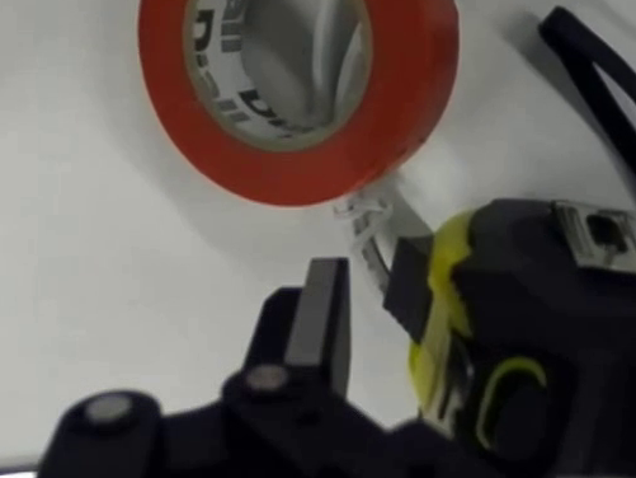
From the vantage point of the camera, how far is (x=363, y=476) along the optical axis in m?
0.09

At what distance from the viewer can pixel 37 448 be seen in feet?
0.82

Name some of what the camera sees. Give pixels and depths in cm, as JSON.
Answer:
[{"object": "black-and-yellow tape measure", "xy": [627, 362], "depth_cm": 13.6}]

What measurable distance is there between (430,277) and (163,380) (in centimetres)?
10.1

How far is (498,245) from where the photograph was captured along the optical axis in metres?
0.16

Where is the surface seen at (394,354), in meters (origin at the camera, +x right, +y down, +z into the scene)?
(0.020, 0.029, 0.222)

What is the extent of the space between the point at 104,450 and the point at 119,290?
128 mm

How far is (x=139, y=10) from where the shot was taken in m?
0.19

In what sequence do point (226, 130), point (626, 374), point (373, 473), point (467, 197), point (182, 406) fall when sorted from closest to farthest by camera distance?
1. point (373, 473)
2. point (626, 374)
3. point (226, 130)
4. point (467, 197)
5. point (182, 406)

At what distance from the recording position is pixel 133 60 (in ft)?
0.69

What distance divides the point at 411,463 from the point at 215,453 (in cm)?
2.9

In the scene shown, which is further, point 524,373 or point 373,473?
point 524,373

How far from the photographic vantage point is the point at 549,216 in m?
0.17

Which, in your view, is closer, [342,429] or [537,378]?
[342,429]

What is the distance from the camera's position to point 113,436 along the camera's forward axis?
0.11 m

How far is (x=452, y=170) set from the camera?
203 millimetres

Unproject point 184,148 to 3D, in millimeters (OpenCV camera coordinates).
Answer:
(-28, -20, 189)

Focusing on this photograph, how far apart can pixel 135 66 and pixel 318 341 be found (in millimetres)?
108
